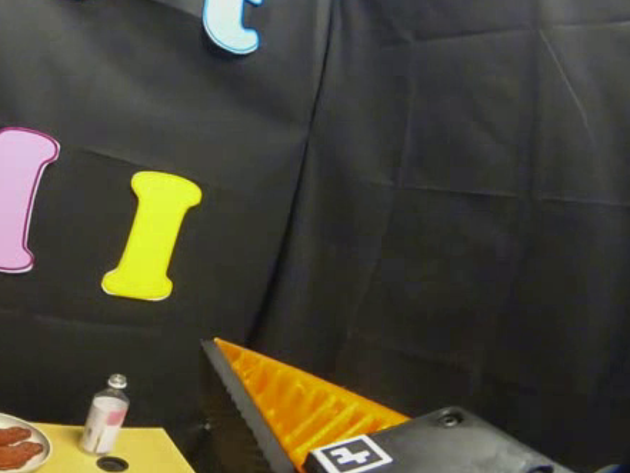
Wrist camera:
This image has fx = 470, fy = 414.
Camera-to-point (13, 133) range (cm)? 65.3
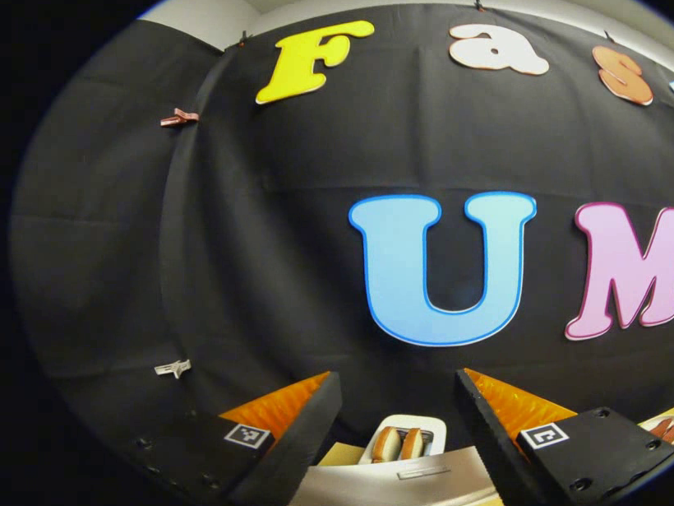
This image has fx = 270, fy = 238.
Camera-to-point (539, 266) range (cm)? 34.7
